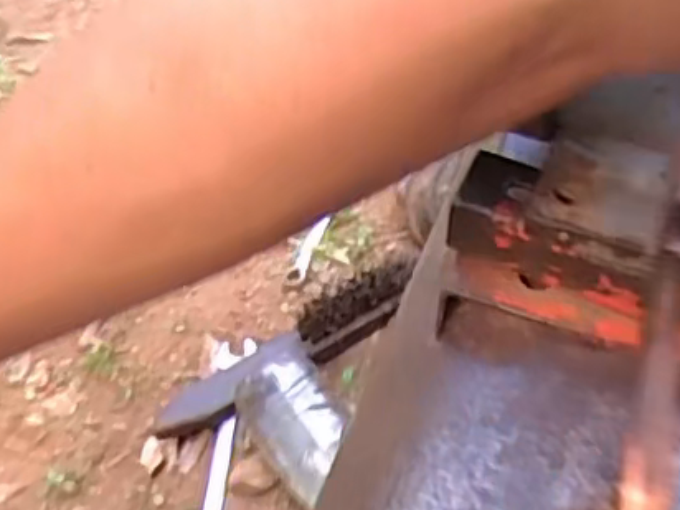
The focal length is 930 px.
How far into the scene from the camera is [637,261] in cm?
34.6

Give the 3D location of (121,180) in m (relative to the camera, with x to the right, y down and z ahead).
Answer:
(-0.047, -0.016, 0.201)

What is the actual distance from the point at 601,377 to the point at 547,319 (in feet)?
0.10

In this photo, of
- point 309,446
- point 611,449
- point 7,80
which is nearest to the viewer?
point 611,449

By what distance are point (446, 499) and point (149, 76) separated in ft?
0.74

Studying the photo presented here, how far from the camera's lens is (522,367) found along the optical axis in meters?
0.39

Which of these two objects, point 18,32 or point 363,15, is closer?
point 363,15

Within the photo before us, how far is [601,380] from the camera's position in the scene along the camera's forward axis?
0.38 metres

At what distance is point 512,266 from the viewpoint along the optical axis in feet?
1.28

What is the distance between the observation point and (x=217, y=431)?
2.277ft

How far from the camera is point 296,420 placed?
63.4cm

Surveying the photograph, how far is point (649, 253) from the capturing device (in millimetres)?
343

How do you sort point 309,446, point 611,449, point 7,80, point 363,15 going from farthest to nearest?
point 7,80, point 309,446, point 611,449, point 363,15

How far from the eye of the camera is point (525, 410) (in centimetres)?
37.5

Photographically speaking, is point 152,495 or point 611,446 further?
point 152,495

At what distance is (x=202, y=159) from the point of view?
19.6 centimetres

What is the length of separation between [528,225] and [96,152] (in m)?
0.20

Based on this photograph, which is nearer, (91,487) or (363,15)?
(363,15)

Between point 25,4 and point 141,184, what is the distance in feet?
2.90

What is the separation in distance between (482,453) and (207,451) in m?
0.36

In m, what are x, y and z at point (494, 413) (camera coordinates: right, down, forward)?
(0.063, 0.065, 0.378)

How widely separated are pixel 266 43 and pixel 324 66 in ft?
0.04

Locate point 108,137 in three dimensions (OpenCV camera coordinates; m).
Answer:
(-0.049, -0.025, 0.199)
